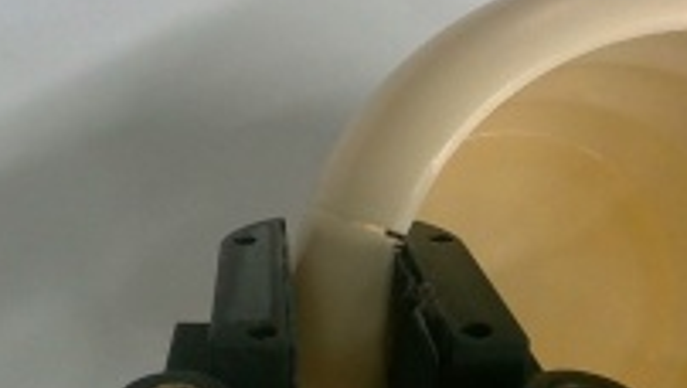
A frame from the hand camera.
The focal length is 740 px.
depth of the surface at (505, 250): 18.7 centimeters
measured depth of the surface at (107, 297): 18.6 centimeters
the surface at (280, 59) depth value: 21.5 centimeters
estimated 3D distance, the surface at (239, 127) to the surface at (107, 297): 5.9 centimeters
the surface at (277, 205) to the surface at (280, 59) straight line: 4.2 centimeters
the surface at (35, 1) depth (from camera): 19.3 centimeters
